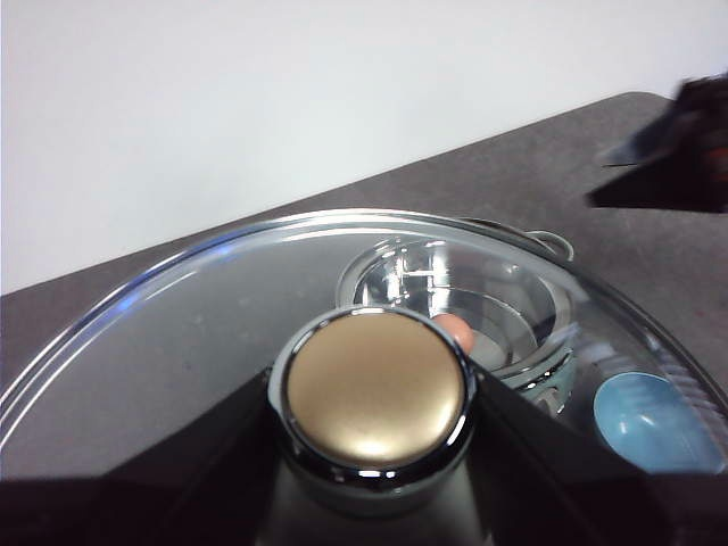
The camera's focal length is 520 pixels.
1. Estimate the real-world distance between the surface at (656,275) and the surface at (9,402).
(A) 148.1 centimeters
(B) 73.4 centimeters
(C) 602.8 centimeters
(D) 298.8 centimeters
(B) 73.4 centimeters
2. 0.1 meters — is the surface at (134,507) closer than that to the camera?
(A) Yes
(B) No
(A) Yes
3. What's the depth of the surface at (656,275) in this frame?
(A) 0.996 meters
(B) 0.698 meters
(B) 0.698 meters
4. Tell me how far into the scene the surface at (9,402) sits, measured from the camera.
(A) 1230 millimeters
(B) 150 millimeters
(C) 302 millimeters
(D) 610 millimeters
(B) 150 millimeters
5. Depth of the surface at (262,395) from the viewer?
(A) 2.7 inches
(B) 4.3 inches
(B) 4.3 inches
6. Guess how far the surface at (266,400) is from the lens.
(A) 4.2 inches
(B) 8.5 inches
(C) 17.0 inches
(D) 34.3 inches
(A) 4.2 inches
